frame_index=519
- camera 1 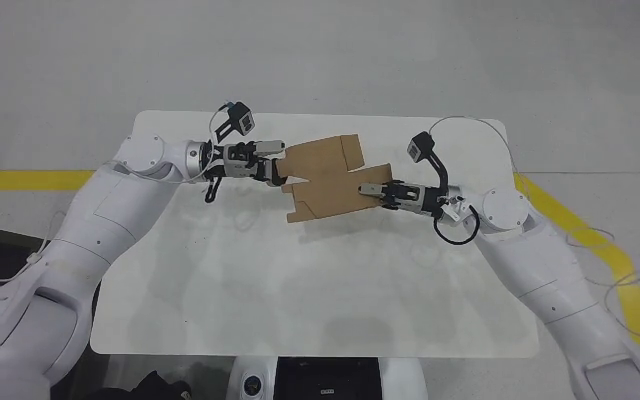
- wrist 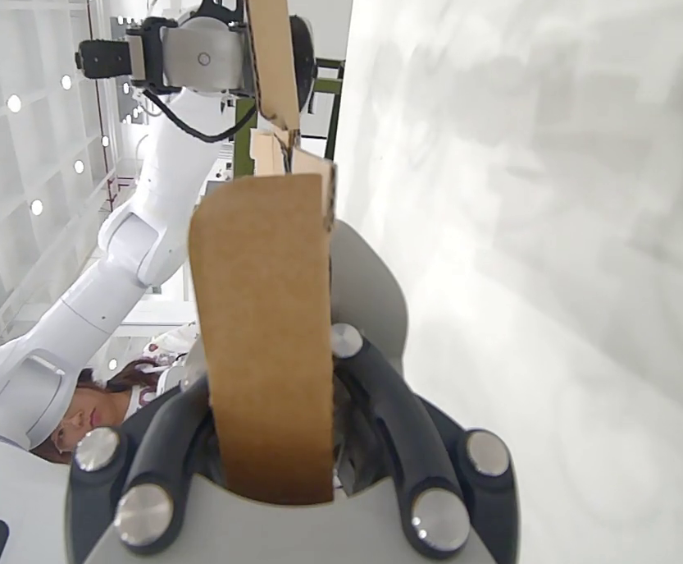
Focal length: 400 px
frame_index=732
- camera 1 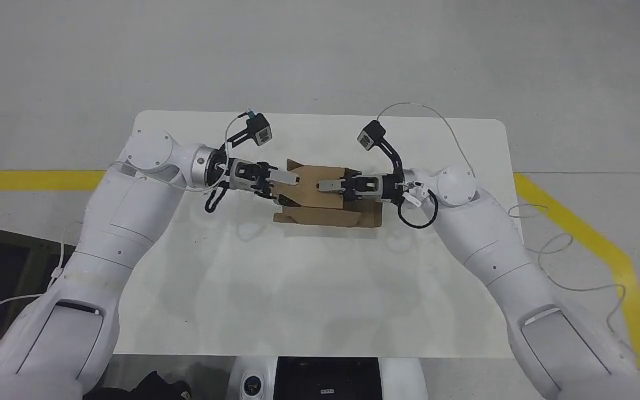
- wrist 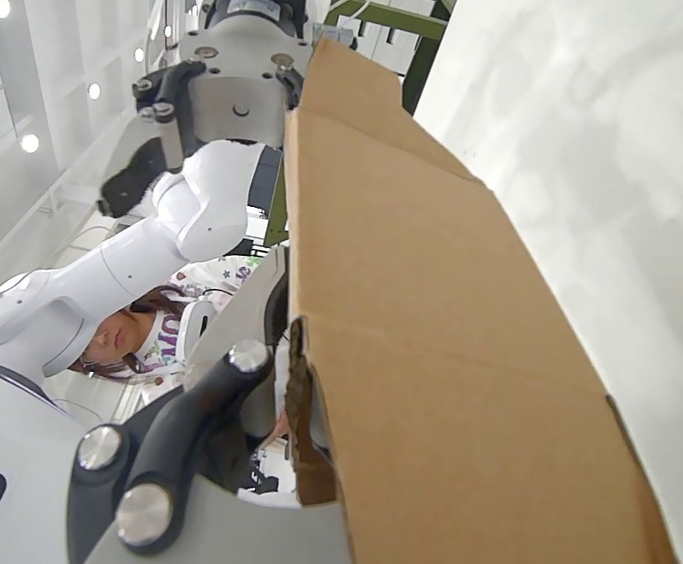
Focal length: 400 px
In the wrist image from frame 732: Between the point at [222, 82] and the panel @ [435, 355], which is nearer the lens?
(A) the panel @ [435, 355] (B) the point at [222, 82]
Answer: (A) the panel @ [435, 355]
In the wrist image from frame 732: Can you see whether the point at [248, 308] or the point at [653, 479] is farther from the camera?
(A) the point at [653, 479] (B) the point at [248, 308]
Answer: (A) the point at [653, 479]
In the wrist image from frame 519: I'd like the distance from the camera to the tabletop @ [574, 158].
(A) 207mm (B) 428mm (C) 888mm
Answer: (A) 207mm
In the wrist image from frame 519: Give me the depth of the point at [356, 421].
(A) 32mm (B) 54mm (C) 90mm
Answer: (C) 90mm
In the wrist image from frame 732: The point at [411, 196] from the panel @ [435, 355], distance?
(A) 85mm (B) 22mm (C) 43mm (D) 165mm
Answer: (C) 43mm
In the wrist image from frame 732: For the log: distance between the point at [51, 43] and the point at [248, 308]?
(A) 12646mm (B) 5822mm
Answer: (B) 5822mm
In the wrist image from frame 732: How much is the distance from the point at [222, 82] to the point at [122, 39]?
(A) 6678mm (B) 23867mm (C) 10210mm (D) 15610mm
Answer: (A) 6678mm
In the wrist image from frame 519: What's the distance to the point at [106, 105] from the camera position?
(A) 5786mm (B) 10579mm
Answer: (A) 5786mm
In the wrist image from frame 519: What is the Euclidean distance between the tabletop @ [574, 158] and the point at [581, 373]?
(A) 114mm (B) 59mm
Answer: (A) 114mm
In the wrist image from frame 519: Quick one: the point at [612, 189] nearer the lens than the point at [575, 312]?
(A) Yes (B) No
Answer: (A) Yes
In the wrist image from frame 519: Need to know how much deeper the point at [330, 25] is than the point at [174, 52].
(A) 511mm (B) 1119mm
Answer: (B) 1119mm
